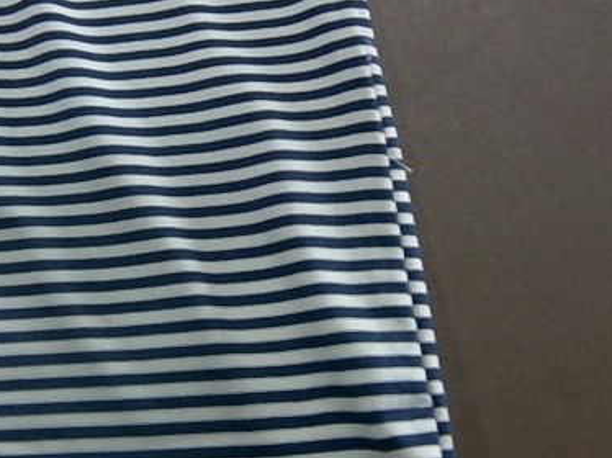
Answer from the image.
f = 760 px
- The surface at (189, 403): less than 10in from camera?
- yep
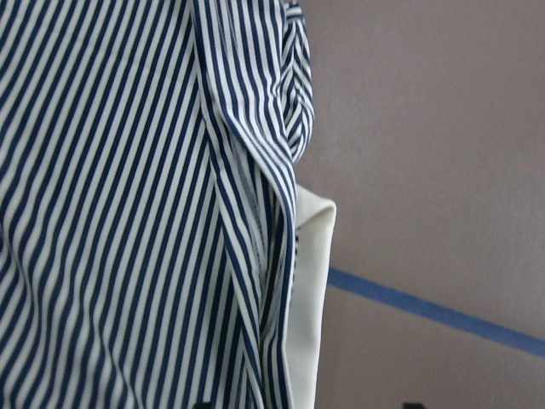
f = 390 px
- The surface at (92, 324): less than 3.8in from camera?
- nope
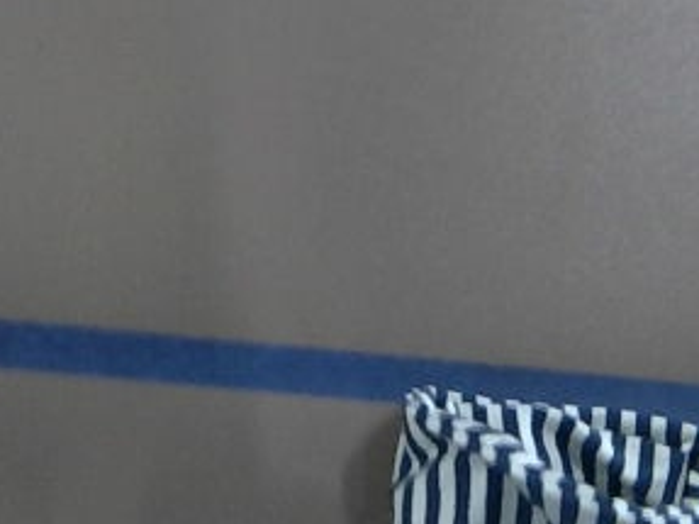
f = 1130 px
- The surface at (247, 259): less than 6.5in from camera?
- nope
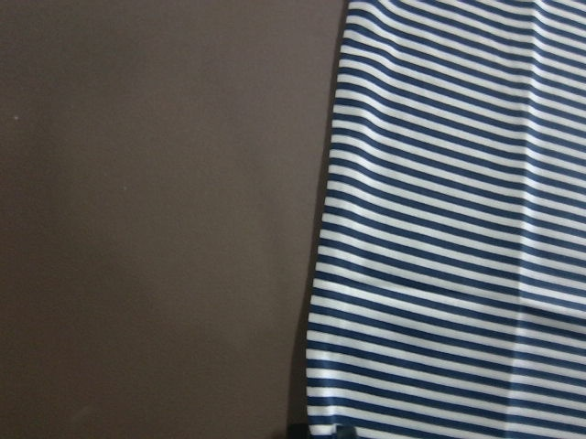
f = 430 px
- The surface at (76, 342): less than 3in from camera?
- nope
